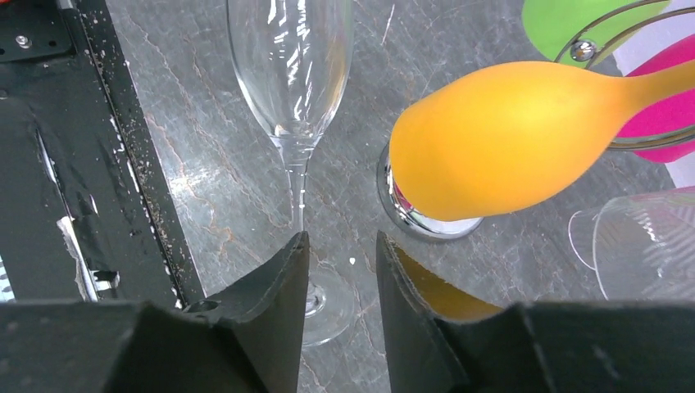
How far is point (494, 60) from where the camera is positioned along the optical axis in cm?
50.3

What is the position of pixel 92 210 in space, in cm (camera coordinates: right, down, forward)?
(-23.3, 1.1, 32.2)

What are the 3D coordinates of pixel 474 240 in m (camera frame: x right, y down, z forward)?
(0.158, 0.052, 0.434)

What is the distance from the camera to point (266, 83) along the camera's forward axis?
15.1 cm

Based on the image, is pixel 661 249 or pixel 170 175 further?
pixel 170 175

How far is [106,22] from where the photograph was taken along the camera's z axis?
36.2 centimetres

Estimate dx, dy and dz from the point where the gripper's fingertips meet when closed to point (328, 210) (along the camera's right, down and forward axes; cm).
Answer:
(-1.8, -0.4, 23.9)

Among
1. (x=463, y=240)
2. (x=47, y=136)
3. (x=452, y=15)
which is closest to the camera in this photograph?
(x=47, y=136)

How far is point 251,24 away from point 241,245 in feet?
0.817

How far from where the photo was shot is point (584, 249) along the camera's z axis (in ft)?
1.569

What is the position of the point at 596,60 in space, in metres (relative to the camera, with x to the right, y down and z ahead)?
(0.162, -0.089, 0.226)

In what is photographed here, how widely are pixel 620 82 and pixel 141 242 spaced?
36.4cm

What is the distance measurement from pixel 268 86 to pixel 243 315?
11.2cm

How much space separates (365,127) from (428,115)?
238 mm

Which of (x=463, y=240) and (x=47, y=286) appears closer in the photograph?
(x=47, y=286)

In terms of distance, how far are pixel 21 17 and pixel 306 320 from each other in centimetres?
39.6

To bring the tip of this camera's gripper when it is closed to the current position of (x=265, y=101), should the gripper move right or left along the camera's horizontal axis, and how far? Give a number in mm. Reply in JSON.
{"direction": "left", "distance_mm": 34}

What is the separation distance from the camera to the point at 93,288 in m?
0.308

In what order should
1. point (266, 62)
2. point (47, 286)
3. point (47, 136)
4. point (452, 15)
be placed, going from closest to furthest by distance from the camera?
1. point (266, 62)
2. point (47, 286)
3. point (47, 136)
4. point (452, 15)

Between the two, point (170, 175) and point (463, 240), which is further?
point (463, 240)

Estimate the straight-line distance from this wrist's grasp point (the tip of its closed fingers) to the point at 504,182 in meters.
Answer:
0.079

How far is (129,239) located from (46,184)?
8.4 cm

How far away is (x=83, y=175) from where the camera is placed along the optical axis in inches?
12.78

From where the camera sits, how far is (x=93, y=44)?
353mm

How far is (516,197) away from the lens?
168 millimetres

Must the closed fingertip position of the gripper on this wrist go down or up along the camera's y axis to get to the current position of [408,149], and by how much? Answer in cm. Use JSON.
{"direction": "up", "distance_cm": 4.4}

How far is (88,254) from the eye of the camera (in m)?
0.313
